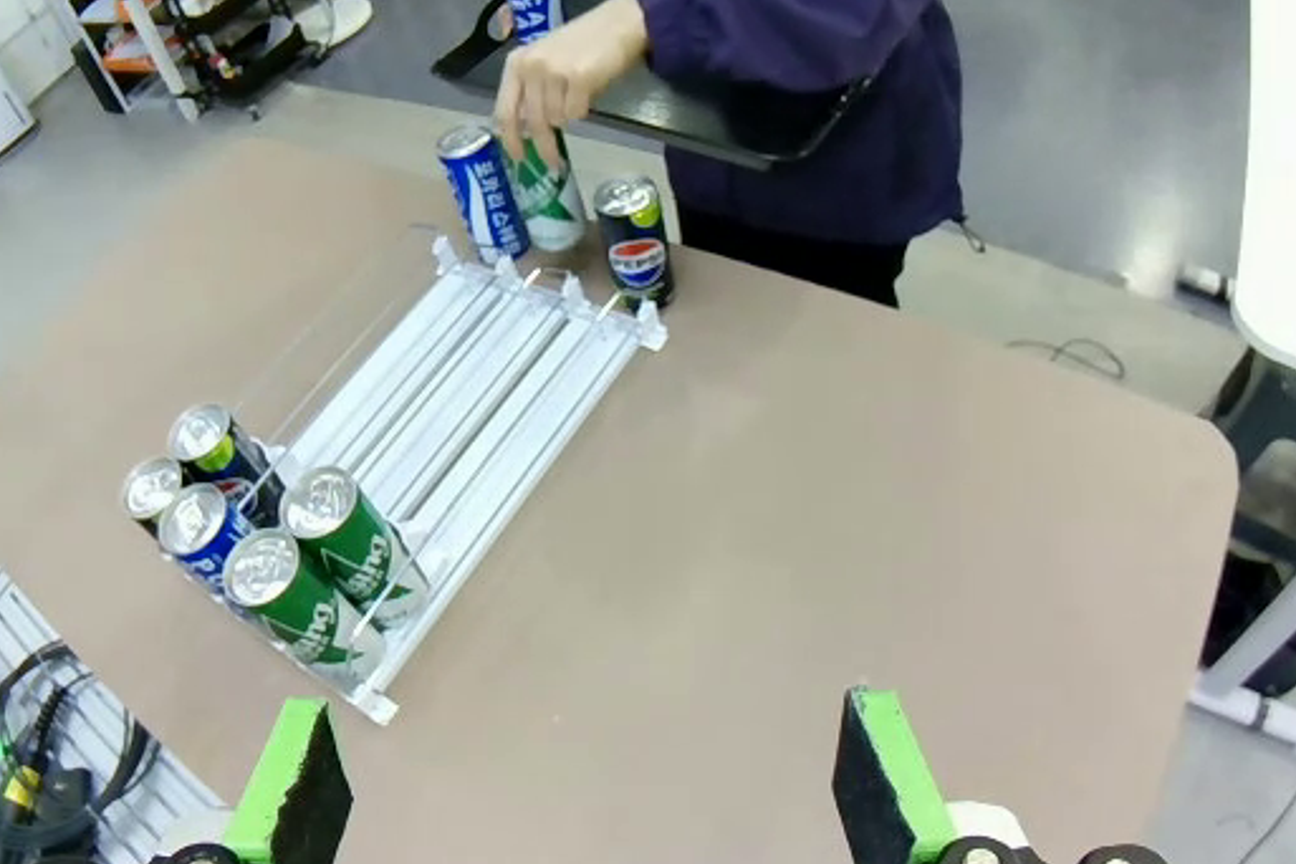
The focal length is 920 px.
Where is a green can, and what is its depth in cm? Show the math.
Position in the image: (342, 529)
Opposite edges: (323, 575), (387, 521)
Size in the image = √((387 - 323)² + (575 - 521)²) = 84 px
True size ≈ 5.3 cm
Distance = focal length · true size / size in the image = 920 · 5.3 / 84 = 58.0 cm
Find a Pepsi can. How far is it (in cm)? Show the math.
Position in the image: (627, 200)
Opposite edges: (622, 178), (644, 297)
Size in the image = √((644 - 622)² + (297 - 178)²) = 121 px
True size ≈ 9.9 cm
Distance = focal length · true size / size in the image = 920 · 9.9 / 121 = 75.3 cm
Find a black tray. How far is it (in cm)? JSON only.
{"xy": [751, 125], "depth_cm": 65.8}
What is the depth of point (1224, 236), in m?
1.83
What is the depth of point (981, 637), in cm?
55.1
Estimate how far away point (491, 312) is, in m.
0.80
